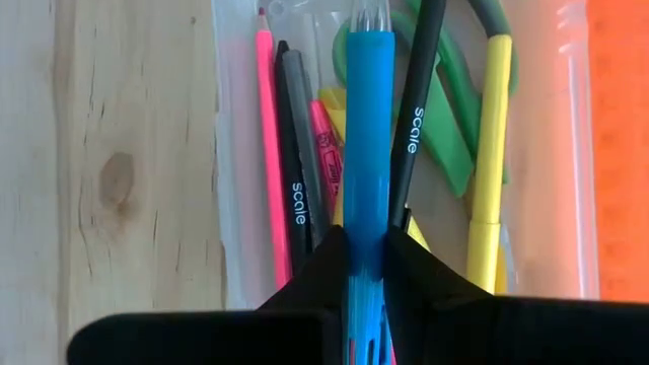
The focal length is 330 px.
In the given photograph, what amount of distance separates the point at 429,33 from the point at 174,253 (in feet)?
0.493

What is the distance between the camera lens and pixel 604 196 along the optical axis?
14.6 centimetres

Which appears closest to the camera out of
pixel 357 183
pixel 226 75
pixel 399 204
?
pixel 357 183

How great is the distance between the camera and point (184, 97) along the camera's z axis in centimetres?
15.6

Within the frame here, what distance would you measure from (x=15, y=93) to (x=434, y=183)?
20.4 centimetres

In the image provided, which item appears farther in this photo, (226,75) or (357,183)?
(226,75)

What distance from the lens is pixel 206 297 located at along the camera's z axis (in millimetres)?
158

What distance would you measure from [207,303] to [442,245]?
11.4cm

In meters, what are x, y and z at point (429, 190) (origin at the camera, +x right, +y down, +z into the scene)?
(0.043, 0.003, 0.145)

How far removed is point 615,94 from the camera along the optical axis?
14.4 cm

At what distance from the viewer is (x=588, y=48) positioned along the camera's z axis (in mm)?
145

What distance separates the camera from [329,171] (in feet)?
0.470

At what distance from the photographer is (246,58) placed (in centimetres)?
15.0

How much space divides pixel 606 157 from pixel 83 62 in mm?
247

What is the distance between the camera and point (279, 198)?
0.144 m

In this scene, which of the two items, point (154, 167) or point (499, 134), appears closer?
point (499, 134)

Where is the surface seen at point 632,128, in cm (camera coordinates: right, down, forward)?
(13.3, -2.4, 14.4)

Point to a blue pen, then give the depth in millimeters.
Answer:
(367,112), 89 millimeters
